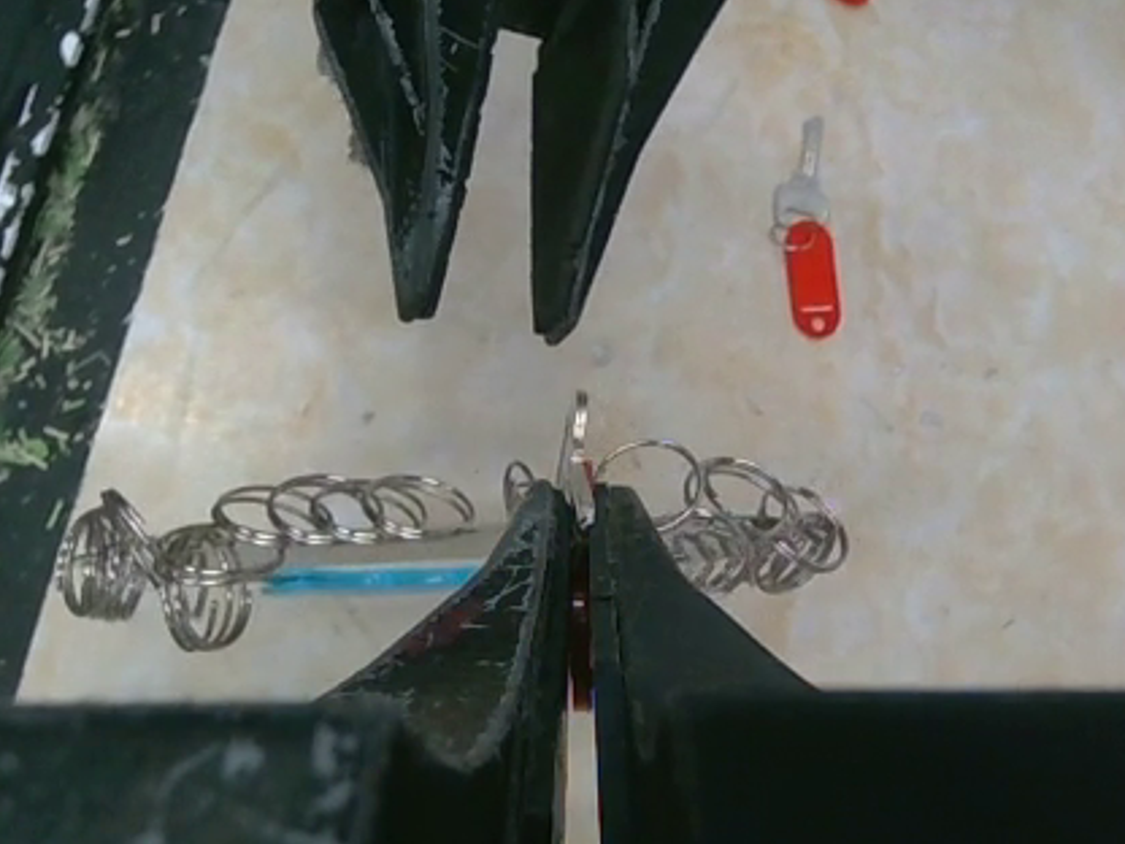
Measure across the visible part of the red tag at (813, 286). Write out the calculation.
True size ≈ 5.0 cm
Opposite edges: (805, 219), (820, 340)
Apparent size = √((820 − 805)² + (340 − 219)²) = 122 px
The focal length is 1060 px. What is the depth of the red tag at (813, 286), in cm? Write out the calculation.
Distance = focal length × true size / apparent size = 1060 × 5.0 / 122 = 43.4 cm
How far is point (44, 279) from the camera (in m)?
0.368
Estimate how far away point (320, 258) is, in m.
0.382
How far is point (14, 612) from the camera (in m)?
0.347
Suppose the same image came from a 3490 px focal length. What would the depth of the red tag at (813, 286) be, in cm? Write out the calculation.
Distance = focal length × true size / apparent size = 3490 × 5.0 / 122 = 143.0 cm
